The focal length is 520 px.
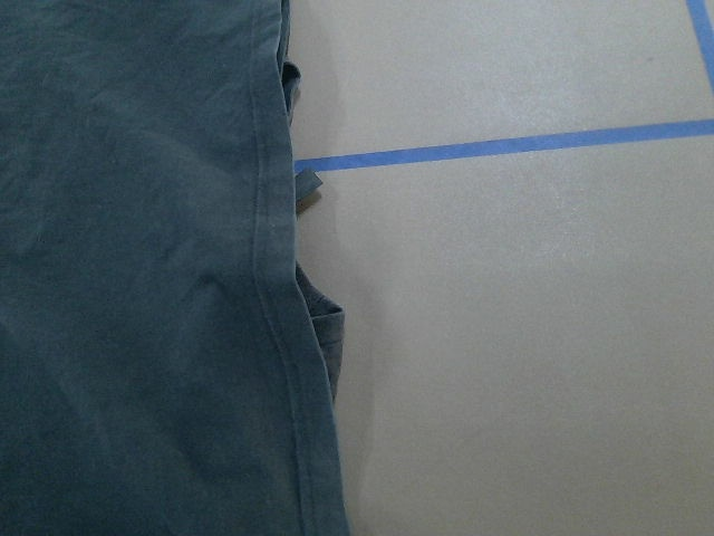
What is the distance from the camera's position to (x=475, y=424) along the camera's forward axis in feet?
0.844

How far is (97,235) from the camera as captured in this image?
0.324m

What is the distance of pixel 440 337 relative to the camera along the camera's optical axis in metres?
0.276

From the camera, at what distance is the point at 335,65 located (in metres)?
0.355

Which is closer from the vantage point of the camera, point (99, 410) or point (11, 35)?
point (99, 410)

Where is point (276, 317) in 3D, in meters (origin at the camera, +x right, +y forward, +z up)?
(-0.044, 0.277, -0.027)

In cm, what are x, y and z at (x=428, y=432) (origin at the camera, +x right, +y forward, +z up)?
(3.5, 26.0, -8.4)

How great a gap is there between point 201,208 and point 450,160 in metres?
0.153

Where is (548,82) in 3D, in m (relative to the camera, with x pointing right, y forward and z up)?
(0.118, 0.320, 0.114)

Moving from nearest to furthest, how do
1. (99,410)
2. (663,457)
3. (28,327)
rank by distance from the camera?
1. (663,457)
2. (99,410)
3. (28,327)

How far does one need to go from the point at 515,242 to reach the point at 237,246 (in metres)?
0.158

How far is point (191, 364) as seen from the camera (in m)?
0.281

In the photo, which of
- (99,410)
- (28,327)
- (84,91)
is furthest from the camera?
(84,91)

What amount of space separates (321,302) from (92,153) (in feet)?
0.643

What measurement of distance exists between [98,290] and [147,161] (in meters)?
0.088

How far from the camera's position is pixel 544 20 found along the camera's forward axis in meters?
0.337

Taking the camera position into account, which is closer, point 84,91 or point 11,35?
point 84,91

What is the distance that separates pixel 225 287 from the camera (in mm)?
290

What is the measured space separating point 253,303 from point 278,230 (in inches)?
1.72

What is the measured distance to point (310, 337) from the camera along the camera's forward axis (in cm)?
27.0

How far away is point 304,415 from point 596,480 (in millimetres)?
143

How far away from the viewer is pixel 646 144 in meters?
0.294
